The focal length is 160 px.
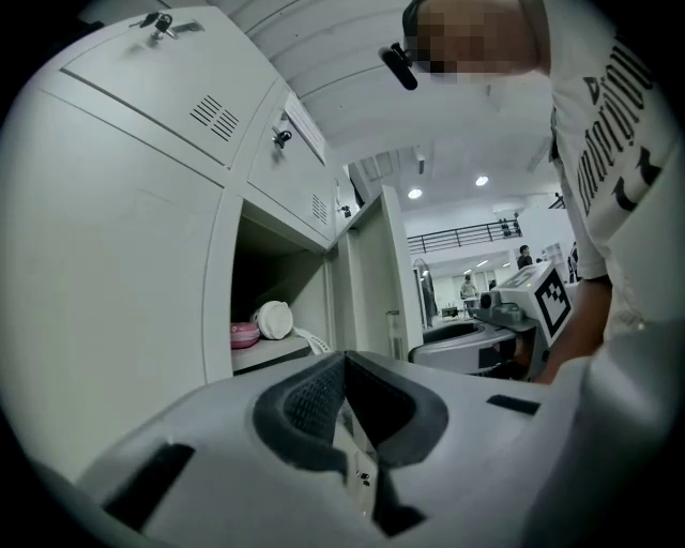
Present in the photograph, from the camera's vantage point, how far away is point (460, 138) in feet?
10.563

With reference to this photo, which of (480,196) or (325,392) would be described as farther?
(480,196)

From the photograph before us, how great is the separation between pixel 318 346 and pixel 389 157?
532.6cm

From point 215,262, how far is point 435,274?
7.440 m

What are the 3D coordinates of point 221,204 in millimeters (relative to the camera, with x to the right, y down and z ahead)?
(-140, -77, 153)

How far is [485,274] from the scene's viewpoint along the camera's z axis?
5.521 metres

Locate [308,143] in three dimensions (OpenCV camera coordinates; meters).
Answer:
(-0.094, -0.356, 0.377)

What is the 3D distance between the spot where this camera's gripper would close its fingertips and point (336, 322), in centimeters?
26.5

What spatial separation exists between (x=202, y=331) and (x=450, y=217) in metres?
7.465

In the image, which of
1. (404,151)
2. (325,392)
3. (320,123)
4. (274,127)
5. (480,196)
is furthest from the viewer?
(480,196)

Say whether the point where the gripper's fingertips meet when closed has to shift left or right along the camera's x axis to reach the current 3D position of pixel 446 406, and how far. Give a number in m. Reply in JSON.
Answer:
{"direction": "right", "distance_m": 0.029}

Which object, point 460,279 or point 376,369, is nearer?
point 376,369

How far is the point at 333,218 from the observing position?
0.468 m

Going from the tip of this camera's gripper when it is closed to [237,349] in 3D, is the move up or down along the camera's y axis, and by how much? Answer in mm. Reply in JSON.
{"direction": "down", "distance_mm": 81}

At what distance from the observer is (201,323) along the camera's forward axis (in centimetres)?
12.0

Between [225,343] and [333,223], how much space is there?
0.402 metres

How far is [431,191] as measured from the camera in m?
5.273

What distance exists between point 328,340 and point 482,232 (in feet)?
24.736

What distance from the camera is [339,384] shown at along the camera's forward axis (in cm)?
9.3

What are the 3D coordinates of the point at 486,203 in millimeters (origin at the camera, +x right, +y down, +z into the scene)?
(5968, -2806, 5101)

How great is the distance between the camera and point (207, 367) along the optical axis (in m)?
0.112

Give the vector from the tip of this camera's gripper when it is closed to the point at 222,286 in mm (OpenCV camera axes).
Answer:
(-134, -38, 37)

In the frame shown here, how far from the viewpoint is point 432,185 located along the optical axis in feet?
16.576

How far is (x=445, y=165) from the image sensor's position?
13.739ft

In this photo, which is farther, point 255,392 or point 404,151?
point 404,151

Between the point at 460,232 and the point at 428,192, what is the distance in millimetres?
2062

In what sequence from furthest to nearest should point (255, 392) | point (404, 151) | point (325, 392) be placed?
point (404, 151), point (325, 392), point (255, 392)
